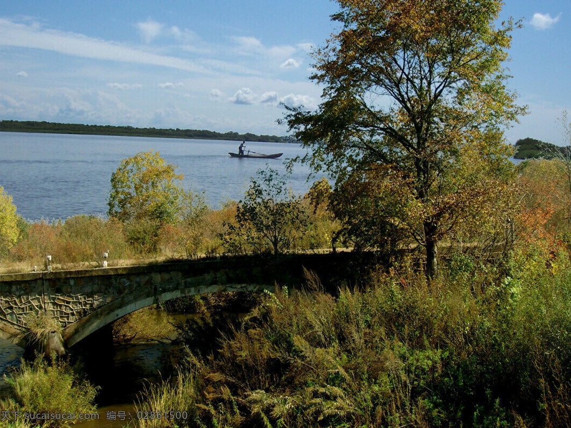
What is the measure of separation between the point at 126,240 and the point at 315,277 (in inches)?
524

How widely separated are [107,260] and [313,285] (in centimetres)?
657

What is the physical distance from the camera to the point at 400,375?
6806mm

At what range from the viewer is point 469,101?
11665mm

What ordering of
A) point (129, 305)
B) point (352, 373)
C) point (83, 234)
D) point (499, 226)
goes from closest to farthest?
point (352, 373)
point (499, 226)
point (129, 305)
point (83, 234)

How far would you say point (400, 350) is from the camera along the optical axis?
7.41m

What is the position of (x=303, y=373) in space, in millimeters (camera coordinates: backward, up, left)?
(-7947, -2821, -325)

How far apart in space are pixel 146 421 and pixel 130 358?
21.0 ft

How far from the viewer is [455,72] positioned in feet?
38.4

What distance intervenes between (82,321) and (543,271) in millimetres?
12399

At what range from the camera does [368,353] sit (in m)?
7.60

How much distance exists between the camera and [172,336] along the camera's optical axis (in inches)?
661

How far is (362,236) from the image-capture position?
1173 cm

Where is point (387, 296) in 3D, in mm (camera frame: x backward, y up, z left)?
(-9208, -1705, -2111)

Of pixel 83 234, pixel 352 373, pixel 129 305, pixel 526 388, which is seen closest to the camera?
pixel 526 388

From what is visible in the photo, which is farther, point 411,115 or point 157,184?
point 157,184

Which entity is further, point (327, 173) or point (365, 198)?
point (327, 173)

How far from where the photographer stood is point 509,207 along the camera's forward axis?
36.4ft

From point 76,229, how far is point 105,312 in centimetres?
1382

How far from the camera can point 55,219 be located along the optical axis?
31.1 metres

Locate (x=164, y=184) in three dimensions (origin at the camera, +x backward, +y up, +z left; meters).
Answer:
(-27.99, 1.84, 7.48)

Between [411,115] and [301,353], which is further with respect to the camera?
[411,115]

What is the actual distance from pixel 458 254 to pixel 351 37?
6273mm
